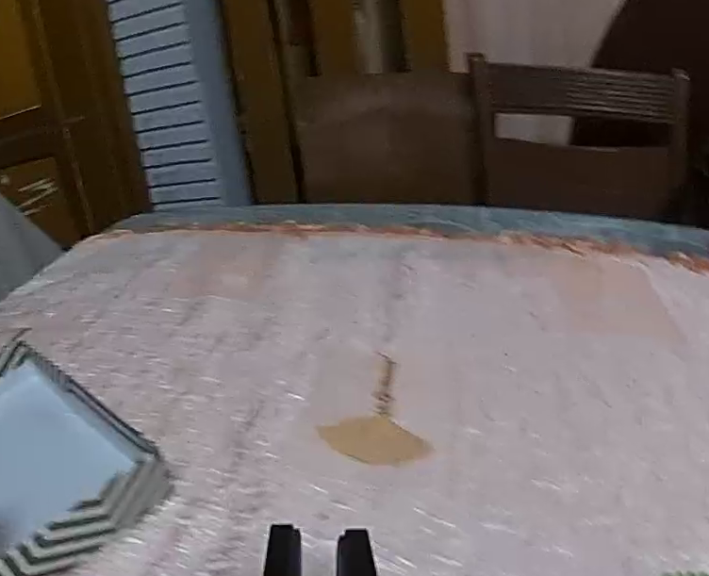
the spot at pixel (156, 89) camera depth	117.4 centimetres
the spot at pixel (181, 419) z-depth	37.7 centimetres
depth reading for the spot at pixel (220, 397)	39.6 centimetres
